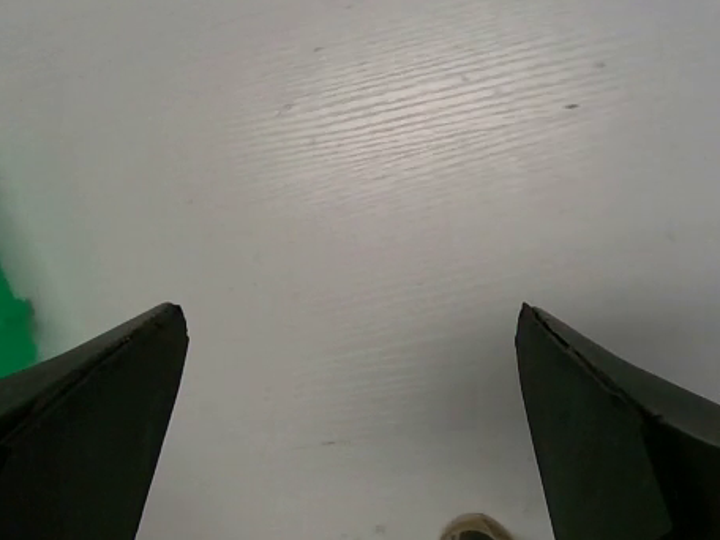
Estimate how far the spot at pixel (35, 461) lies from the spot at pixel (207, 153) in the physical scene.
[a] 26.0 centimetres [b] 53.0 centimetres
a
Give me the depth of the spot at pixel (21, 86).
[a] 11.4 centimetres [b] 35.3 centimetres [c] 62.1 centimetres [d] 20.1 centimetres
b
Figure out whether the spot at pixel (529, 302) or the spot at pixel (29, 161) is nearer the camera.
[a] the spot at pixel (29, 161) [b] the spot at pixel (529, 302)
b
The spot at pixel (35, 461) vs the spot at pixel (207, 153), which is nearer the lens?
[a] the spot at pixel (207, 153) [b] the spot at pixel (35, 461)
b
Which has more distance from the camera: the spot at pixel (93, 431) or the spot at pixel (689, 258)?
[a] the spot at pixel (689, 258) [b] the spot at pixel (93, 431)
a
I'm wondering how far the spot at pixel (93, 431) is from the spot at pixel (529, 302).
[a] 37.3 centimetres [b] 22.8 centimetres
b
